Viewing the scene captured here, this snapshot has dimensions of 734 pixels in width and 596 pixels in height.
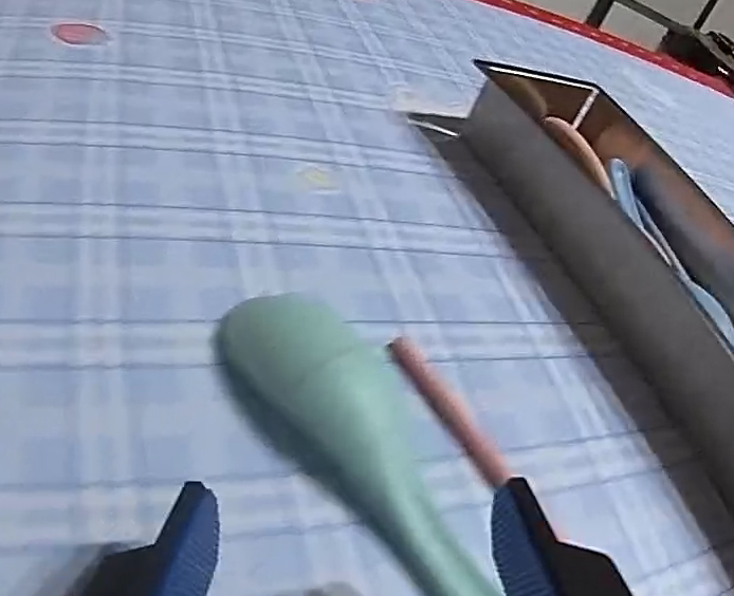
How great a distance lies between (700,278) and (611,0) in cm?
143.3

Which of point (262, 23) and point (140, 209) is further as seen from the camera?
point (262, 23)

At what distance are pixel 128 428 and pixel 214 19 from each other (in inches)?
10.22

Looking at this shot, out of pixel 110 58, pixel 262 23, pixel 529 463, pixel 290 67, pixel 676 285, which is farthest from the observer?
pixel 262 23

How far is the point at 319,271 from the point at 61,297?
8.5 centimetres

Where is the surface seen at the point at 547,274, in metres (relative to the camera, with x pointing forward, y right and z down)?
(0.266, 0.075, -0.010)

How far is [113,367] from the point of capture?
0.165m

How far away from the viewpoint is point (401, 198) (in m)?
0.265

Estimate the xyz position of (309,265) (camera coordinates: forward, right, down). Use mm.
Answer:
(218, -19, -11)

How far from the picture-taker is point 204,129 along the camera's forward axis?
25.4 centimetres

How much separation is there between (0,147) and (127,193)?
0.055m

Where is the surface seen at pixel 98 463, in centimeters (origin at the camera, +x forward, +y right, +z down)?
(14.5, -6.5, 3.9)

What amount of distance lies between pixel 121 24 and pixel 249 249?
0.174 m

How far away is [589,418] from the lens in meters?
0.215

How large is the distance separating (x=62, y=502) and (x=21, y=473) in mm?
13

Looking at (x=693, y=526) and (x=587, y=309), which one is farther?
(x=587, y=309)

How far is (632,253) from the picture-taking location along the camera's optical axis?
0.773ft

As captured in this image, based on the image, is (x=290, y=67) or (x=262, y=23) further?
(x=262, y=23)

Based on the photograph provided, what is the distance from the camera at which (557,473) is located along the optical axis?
0.633 feet

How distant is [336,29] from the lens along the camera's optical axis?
1.226ft

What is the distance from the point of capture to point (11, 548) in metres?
0.122

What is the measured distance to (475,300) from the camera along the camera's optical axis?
237 mm

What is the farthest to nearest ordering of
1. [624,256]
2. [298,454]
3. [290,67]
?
1. [290,67]
2. [624,256]
3. [298,454]
